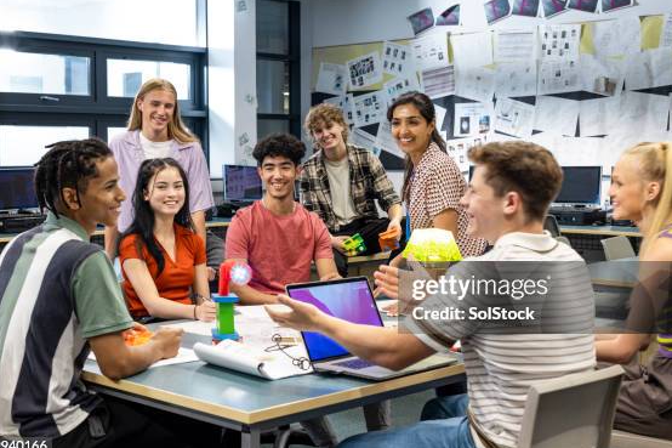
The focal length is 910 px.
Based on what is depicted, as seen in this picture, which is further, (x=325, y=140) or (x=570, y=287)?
(x=325, y=140)

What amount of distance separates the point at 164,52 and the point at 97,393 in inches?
237

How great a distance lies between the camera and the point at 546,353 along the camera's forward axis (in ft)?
6.10

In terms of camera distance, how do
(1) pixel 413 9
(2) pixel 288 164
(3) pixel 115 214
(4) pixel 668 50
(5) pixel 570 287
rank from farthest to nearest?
1. (1) pixel 413 9
2. (4) pixel 668 50
3. (2) pixel 288 164
4. (3) pixel 115 214
5. (5) pixel 570 287

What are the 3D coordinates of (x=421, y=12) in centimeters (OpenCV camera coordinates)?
(75, -186, 797)

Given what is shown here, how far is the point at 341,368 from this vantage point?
7.21 ft

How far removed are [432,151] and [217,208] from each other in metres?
4.15

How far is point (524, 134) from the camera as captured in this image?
24.4 ft

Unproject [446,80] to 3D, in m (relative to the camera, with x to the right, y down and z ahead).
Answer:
(0.96, -1.24, 7.86)

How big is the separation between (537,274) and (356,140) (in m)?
6.73

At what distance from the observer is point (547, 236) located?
192cm

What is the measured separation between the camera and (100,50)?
24.2ft

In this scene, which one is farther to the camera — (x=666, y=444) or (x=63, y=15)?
(x=63, y=15)

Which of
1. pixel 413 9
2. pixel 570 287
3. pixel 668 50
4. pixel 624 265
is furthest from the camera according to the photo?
pixel 413 9

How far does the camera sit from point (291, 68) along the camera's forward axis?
8835 millimetres

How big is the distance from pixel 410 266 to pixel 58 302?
108cm

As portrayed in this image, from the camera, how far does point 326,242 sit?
3.53 metres

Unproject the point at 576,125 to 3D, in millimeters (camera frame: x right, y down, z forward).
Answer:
(1899, -775, 7143)

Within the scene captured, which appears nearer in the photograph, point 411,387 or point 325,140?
point 411,387

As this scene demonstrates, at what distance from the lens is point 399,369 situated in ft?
6.67

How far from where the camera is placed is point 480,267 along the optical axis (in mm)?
1839

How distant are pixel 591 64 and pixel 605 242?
2902mm

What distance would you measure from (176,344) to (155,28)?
19.6ft
